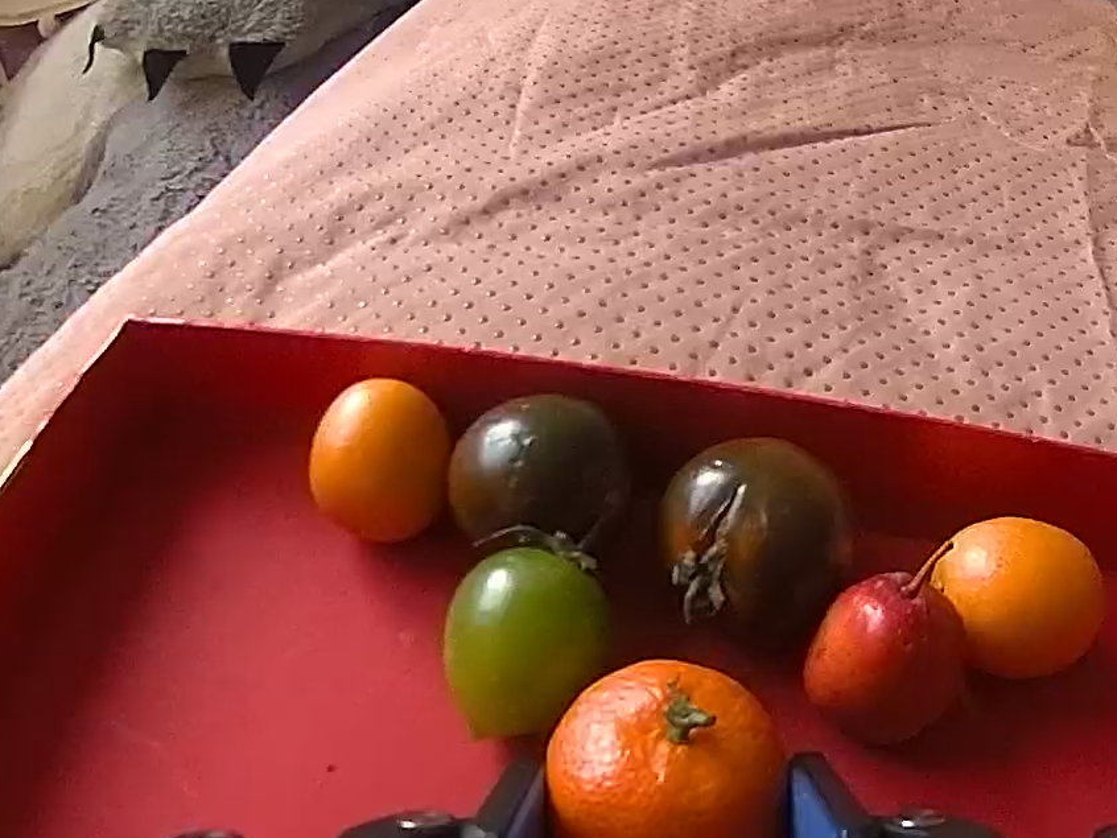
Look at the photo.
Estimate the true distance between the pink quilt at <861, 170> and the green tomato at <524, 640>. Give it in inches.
8.6 in
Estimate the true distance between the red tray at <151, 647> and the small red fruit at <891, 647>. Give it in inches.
5.8 in
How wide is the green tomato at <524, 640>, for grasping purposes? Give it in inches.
Roughly 1.1 in.
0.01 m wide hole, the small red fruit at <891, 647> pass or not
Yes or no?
no
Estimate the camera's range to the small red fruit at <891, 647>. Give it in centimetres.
Close to 16.7 cm.
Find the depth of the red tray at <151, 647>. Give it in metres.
It's about 0.184 m away.
